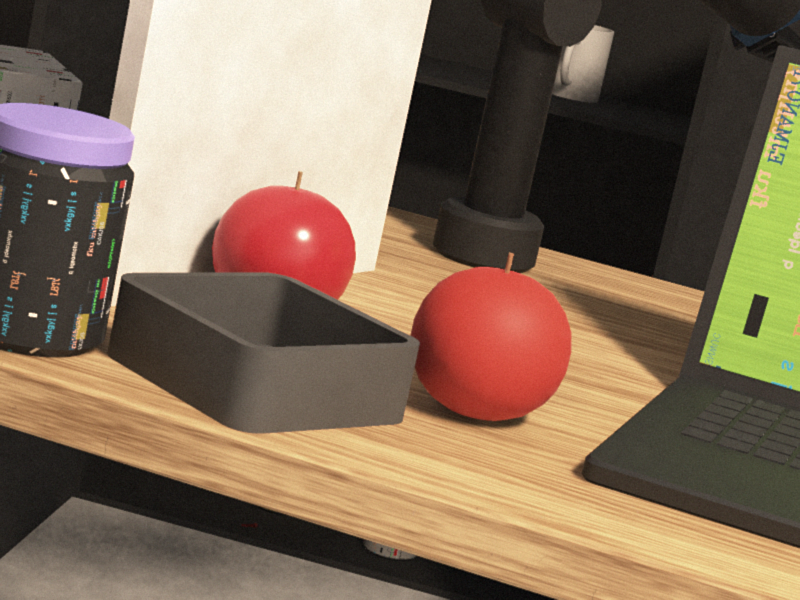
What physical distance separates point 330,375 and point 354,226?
326 mm

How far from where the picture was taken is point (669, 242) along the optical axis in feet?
7.175

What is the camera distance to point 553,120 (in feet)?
9.114

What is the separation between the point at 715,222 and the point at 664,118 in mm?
460

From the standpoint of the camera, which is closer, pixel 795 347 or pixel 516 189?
pixel 795 347

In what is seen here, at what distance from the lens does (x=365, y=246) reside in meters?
1.340

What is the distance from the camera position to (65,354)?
1.037 meters

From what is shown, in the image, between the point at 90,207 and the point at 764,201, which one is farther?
the point at 764,201

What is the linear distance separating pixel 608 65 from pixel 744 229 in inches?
61.42

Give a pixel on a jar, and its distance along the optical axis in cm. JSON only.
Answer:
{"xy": [60, 226], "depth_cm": 101.1}

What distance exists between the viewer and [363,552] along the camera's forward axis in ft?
9.188

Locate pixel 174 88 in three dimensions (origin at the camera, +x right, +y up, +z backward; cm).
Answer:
(-11.9, 11.2, -113.5)

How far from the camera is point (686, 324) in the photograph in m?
1.393

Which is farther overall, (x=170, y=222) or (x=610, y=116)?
(x=610, y=116)

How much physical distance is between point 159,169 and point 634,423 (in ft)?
0.939

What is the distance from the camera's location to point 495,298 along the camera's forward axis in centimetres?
105.2

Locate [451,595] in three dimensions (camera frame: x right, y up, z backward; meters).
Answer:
(0.066, -0.376, -2.728)

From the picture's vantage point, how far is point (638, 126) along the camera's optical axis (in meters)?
2.565
